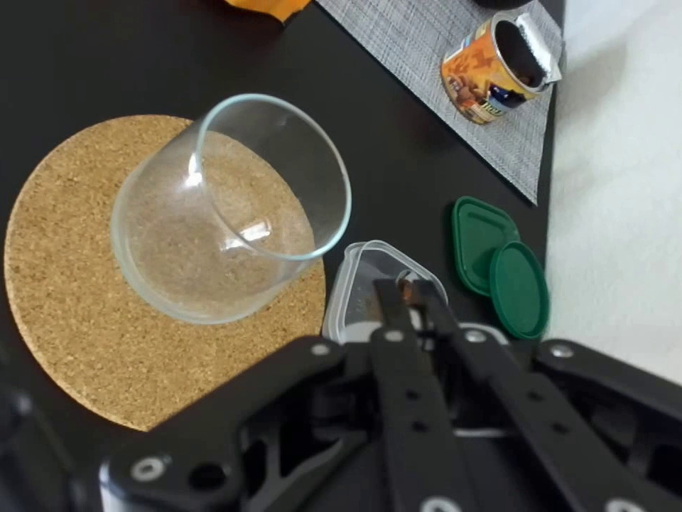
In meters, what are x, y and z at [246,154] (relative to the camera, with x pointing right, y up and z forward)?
(-0.049, 0.052, 0.265)

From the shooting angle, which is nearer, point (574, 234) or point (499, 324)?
point (499, 324)

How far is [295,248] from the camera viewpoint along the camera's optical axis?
261 mm

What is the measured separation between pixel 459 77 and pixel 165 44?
0.281 meters

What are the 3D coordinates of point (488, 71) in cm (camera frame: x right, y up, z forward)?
(13.1, 16.6, 47.8)

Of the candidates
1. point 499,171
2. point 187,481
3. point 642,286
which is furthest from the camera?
point 499,171

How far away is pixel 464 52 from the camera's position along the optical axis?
491mm

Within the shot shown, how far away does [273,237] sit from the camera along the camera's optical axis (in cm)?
27.8

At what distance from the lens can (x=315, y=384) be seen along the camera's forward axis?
0.367ft

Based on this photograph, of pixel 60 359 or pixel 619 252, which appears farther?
pixel 619 252

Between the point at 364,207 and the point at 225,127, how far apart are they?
0.190 m

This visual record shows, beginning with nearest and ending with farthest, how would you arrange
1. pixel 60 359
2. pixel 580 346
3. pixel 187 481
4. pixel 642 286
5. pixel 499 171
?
pixel 187 481 → pixel 580 346 → pixel 60 359 → pixel 642 286 → pixel 499 171

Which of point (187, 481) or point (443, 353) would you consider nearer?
point (187, 481)

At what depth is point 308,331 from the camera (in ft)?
1.065

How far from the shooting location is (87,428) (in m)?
0.235

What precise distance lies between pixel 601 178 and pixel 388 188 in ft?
0.845

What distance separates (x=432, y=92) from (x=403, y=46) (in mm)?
50

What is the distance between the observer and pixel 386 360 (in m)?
0.117

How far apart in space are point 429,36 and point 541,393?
1.595 ft

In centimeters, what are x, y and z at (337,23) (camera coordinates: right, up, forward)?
(-0.4, 19.5, 44.0)

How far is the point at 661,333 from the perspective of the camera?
415 millimetres

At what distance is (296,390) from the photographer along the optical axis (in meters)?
0.106

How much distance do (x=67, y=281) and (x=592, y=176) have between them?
0.509 meters
